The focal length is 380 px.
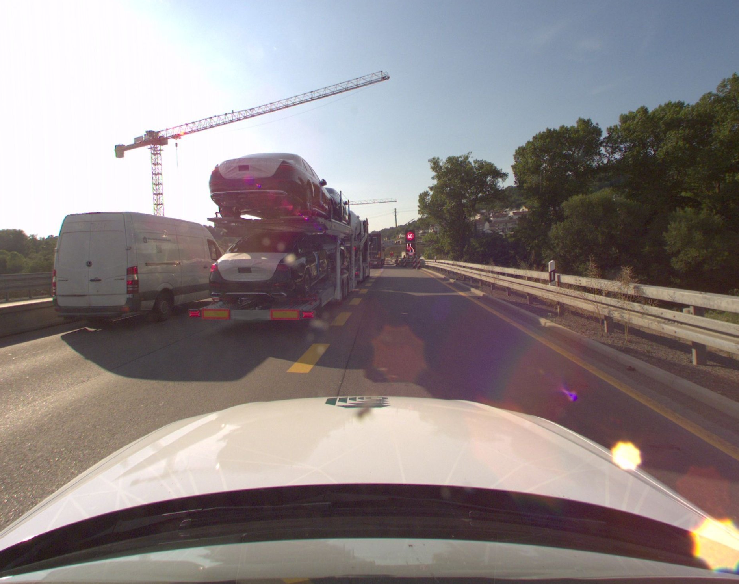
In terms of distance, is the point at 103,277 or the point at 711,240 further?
the point at 711,240

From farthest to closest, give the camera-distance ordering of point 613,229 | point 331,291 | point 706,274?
point 706,274 → point 613,229 → point 331,291

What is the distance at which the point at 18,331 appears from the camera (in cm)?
777

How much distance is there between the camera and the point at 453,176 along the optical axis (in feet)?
256

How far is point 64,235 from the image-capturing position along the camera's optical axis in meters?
7.43

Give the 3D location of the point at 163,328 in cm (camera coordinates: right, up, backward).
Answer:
(-443, -76, -808)

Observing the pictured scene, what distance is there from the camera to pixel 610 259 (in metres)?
58.6

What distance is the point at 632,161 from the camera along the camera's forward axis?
195 feet

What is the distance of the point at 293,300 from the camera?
7622mm

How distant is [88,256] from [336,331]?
17.1 feet

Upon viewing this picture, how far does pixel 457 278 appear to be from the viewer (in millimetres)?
22003

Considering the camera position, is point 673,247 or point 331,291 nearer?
point 331,291

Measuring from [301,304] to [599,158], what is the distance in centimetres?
8028

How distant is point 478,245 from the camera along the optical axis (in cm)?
7883

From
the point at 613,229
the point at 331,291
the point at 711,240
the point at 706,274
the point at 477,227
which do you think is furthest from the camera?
the point at 477,227

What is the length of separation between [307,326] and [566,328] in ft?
16.1

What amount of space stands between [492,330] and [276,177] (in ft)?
16.2

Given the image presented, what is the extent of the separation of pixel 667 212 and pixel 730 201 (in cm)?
1007

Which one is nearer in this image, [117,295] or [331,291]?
[117,295]

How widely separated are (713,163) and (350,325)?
68.6 m

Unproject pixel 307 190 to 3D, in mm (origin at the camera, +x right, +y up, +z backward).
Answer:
(-1338, 2122, -7855)

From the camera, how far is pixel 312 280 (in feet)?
33.7

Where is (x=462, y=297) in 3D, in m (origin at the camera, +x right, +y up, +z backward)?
(3.01, -0.14, -12.74)
